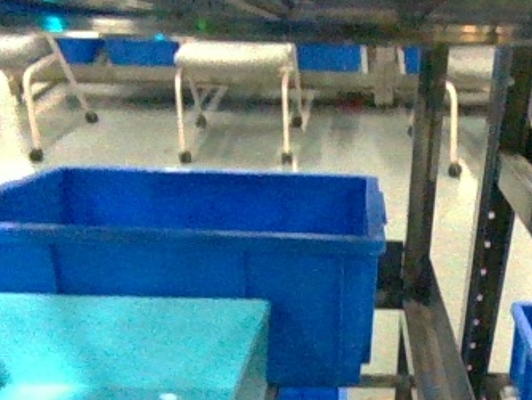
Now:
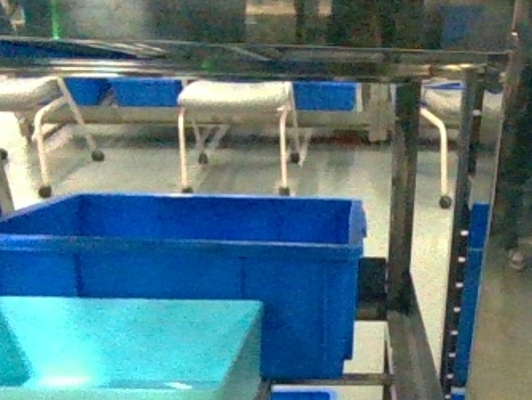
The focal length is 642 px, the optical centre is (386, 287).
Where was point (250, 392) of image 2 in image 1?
out of view
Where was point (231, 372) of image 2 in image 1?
[235, 397]
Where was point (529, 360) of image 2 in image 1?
out of view
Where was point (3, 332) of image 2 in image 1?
out of view
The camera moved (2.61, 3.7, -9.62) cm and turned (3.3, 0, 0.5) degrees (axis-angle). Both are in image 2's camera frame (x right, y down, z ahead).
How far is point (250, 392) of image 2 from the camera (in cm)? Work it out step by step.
In image 1: out of view, so can't triangulate
Depth ≈ 70.0 cm
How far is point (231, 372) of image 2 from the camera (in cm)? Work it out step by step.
In image 1: (235, 397)
Lens distortion: small
Corrected for the turn = (235, 397) rotated by (-3.3, 0, -0.5) degrees = (234, 437)
Disparity in y = 437 - 372 = 65 px
Pixels from centre = 437 - 287 = 150 px
Depth = (focal length * move down - pixels from centre * move ahead) / disparity = (642 * 3.7 - 150 * (-9.62)) / 65 = (2375.4 - (-1443)) / 65 = 3818.4 / 65 = 58.7 cm
